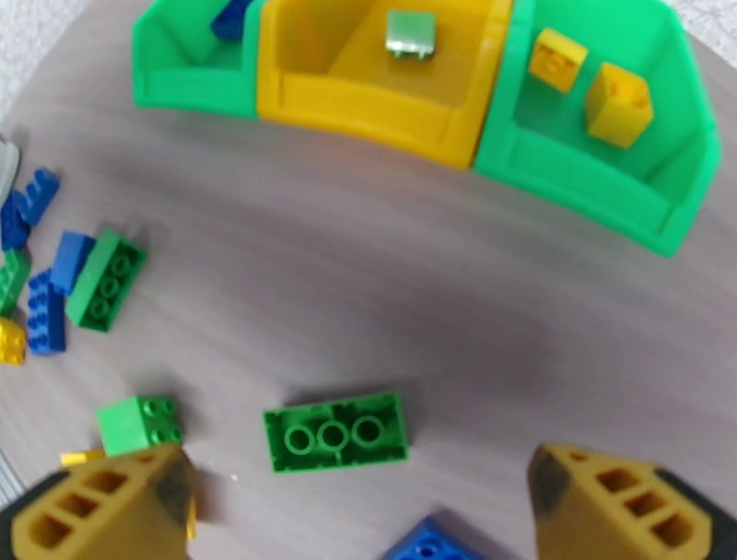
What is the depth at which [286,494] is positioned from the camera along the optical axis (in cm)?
17.7

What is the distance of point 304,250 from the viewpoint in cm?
20.5

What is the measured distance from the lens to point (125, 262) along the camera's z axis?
0.21m

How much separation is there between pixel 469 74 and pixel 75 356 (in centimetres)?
33.9

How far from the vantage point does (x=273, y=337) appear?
0.646ft

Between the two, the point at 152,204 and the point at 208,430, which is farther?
the point at 152,204

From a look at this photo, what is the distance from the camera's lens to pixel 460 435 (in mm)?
173

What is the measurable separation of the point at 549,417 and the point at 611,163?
6.07 inches

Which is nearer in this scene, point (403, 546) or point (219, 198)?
point (403, 546)

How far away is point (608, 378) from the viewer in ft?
0.55

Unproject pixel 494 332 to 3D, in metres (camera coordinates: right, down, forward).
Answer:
(0.064, 0.025, 0.182)

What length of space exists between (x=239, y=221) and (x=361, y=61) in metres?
0.13

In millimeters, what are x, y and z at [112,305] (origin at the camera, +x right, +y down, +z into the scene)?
(-166, 15, 212)

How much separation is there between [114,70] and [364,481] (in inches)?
16.96

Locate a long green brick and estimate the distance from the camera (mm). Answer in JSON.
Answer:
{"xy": [334, 430], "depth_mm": 169}

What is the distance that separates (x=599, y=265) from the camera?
0.18 metres

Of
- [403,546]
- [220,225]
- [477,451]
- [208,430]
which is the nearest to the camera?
[403,546]

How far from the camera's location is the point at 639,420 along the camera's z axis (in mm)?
157
